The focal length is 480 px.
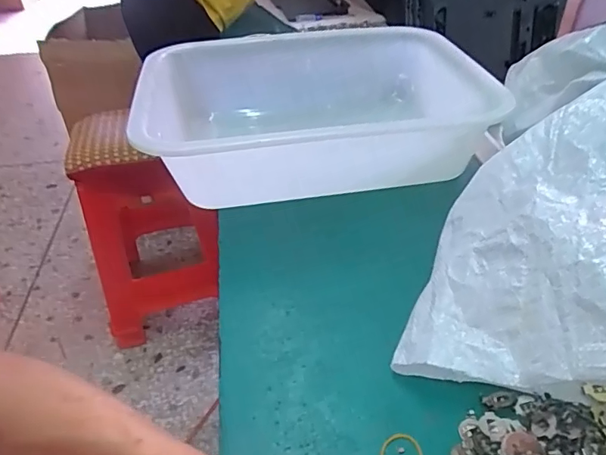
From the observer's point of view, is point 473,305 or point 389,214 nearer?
point 473,305

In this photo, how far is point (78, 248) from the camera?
179.4 cm

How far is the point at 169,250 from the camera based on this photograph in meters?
1.763

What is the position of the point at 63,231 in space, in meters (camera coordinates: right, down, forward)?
(-0.878, 0.017, 1.869)

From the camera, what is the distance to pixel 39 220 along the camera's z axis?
193.4 centimetres

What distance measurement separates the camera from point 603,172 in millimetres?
324

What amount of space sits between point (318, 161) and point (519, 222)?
205 mm

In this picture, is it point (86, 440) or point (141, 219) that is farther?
point (141, 219)

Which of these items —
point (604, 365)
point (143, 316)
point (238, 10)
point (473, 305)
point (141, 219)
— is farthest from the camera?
point (141, 219)

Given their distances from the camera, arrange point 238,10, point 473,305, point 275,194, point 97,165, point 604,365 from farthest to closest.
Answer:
point 97,165 → point 238,10 → point 275,194 → point 473,305 → point 604,365

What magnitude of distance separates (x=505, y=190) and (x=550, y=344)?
0.129m

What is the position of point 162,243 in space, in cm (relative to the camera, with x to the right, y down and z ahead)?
(-49.7, 5.8, 177.5)

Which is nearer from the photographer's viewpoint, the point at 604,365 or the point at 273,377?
the point at 604,365

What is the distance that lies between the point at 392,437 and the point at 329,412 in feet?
0.144

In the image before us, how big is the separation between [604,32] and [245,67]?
0.441 m

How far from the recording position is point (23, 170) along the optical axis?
2352 mm

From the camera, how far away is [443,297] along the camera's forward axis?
1.090 feet

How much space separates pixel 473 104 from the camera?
468 mm

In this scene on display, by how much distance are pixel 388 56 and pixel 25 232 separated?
1688mm

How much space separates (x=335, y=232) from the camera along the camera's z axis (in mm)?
516

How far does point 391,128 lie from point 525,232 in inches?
6.62

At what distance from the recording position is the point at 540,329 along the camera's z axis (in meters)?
0.280

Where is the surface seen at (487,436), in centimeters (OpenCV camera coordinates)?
(11.4, 12.9, 28.6)
